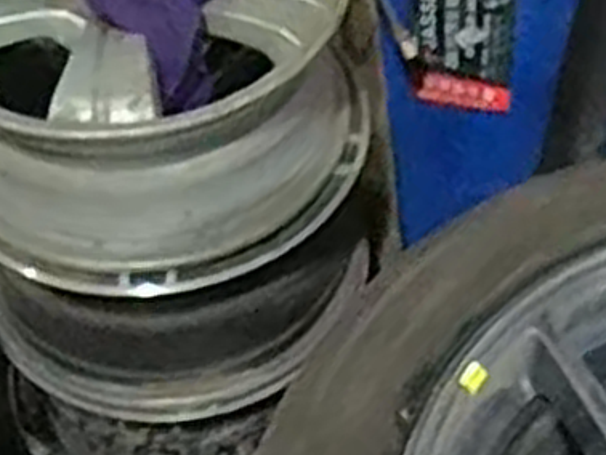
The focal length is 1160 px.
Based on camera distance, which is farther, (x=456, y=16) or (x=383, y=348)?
(x=456, y=16)

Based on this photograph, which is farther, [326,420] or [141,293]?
[141,293]

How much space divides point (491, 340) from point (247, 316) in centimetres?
58.2

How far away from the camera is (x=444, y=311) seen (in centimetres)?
67.1

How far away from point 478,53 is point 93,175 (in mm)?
498

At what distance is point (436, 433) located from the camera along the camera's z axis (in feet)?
2.047

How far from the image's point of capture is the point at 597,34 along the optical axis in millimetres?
1056

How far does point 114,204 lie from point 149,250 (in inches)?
2.51

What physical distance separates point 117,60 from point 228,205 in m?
0.177

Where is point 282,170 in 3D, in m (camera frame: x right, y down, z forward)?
(-0.020, -0.055, 1.121)

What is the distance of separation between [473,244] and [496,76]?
2.157 ft

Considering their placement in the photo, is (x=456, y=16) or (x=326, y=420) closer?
(x=326, y=420)

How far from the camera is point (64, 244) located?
1136 millimetres

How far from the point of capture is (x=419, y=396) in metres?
0.632

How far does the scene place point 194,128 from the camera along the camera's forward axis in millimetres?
1012

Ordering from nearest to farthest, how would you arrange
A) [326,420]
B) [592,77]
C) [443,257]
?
[326,420]
[443,257]
[592,77]

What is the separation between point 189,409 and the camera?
1286mm

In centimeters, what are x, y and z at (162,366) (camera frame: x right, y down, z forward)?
(-15.2, 15.1, 125.4)

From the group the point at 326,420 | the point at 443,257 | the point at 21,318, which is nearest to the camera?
the point at 326,420

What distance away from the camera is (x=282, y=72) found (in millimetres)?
1024

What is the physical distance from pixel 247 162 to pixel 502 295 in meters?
0.454

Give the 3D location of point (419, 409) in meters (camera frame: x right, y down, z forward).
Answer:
(0.062, 0.098, 0.628)

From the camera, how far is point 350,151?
3.931 feet
